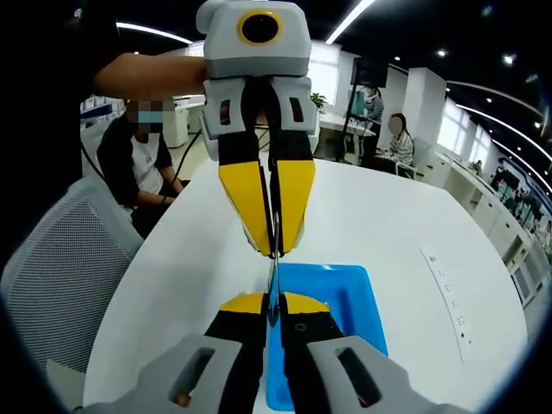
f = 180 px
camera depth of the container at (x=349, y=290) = 22.8 centimeters
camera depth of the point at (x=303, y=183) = 9.3 centimeters
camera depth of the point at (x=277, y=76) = 11.6 centimeters
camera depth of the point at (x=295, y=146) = 10.0 centimeters
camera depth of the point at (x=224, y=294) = 22.1 centimeters
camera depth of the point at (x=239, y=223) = 34.3 centimeters
